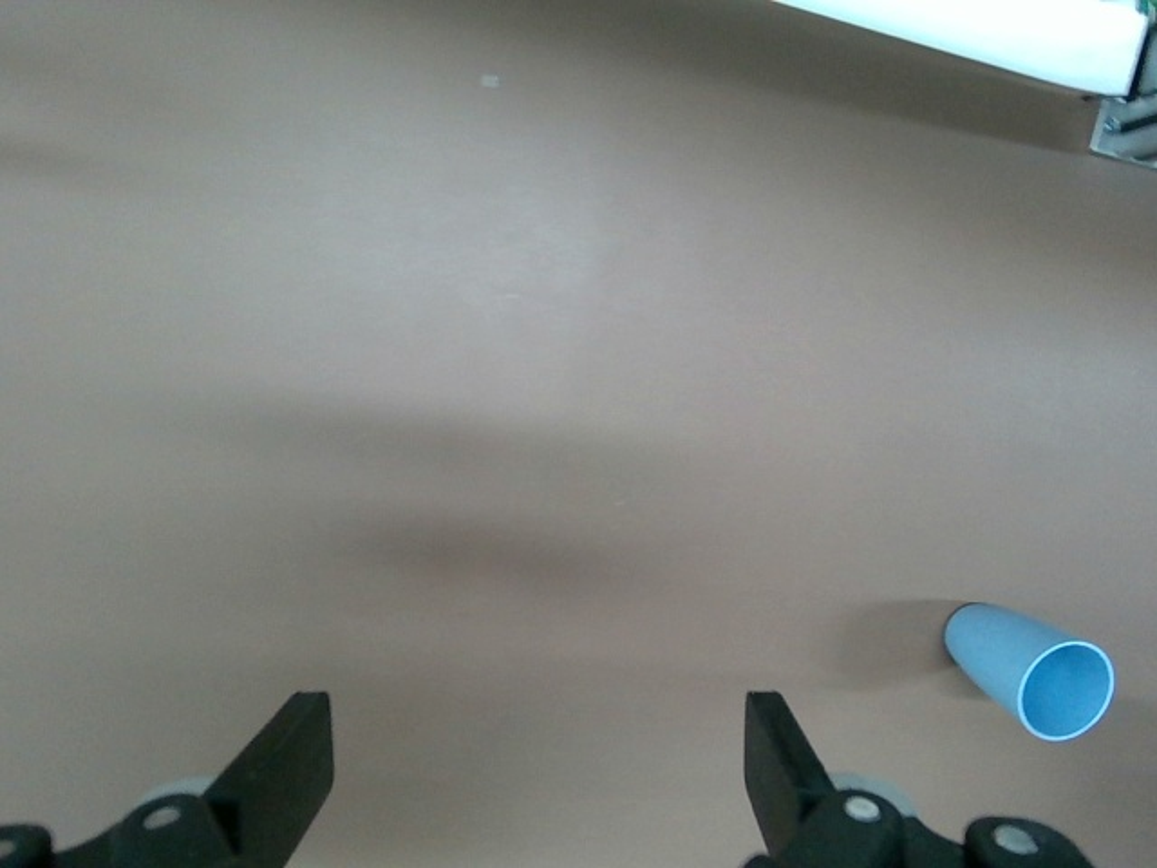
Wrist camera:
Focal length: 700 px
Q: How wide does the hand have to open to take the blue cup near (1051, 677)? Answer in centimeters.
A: 7.6 centimeters
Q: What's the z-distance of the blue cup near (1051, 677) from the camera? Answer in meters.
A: 0.558 meters
